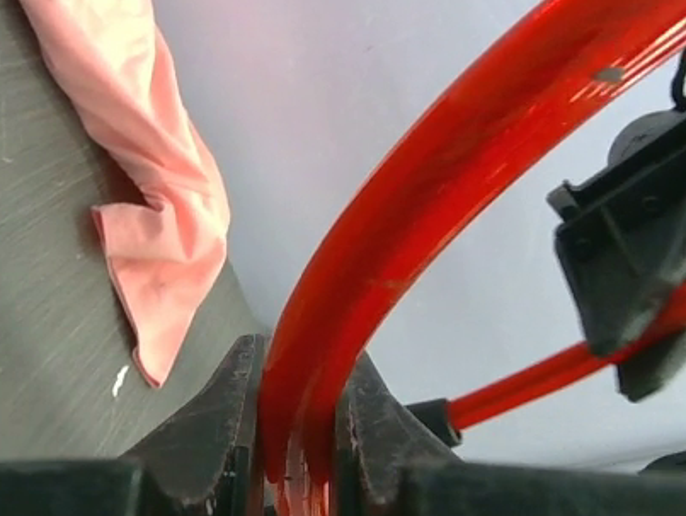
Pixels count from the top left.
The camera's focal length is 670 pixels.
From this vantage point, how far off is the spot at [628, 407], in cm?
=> 84.9 cm.
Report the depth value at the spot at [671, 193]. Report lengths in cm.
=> 26.6 cm.
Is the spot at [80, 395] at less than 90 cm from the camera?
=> Yes.
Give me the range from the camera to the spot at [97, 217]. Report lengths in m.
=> 0.480 m.
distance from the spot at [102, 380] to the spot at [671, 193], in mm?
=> 359 mm.
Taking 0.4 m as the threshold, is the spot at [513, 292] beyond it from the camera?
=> Yes.
